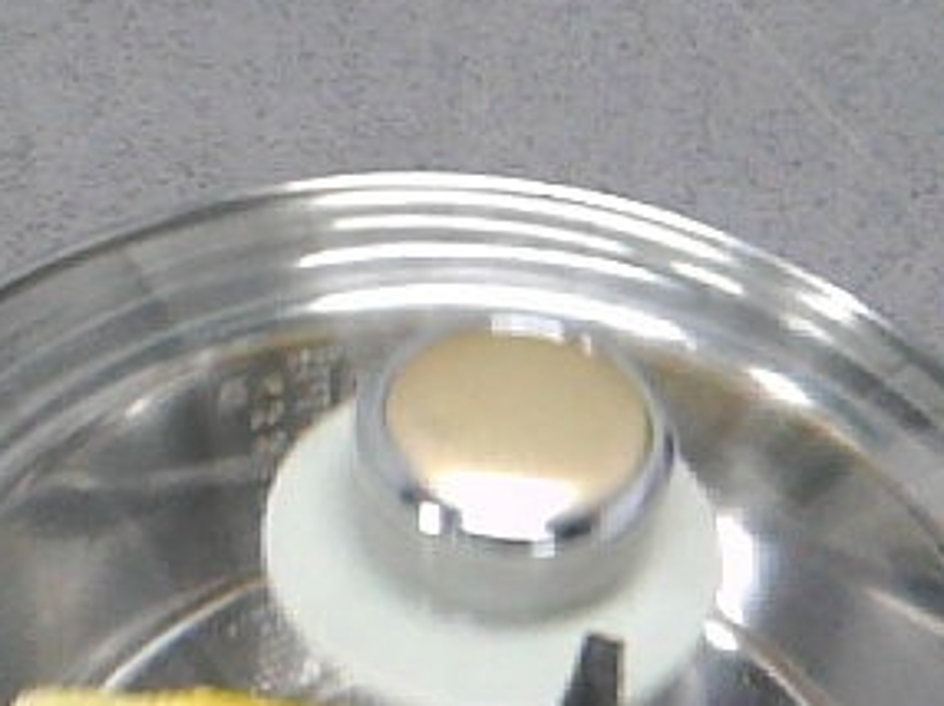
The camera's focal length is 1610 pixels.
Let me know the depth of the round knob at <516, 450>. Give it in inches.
approx. 8.7 in
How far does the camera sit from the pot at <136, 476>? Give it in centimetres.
approx. 32.6 cm
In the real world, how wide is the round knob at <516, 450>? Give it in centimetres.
approx. 4.2 cm
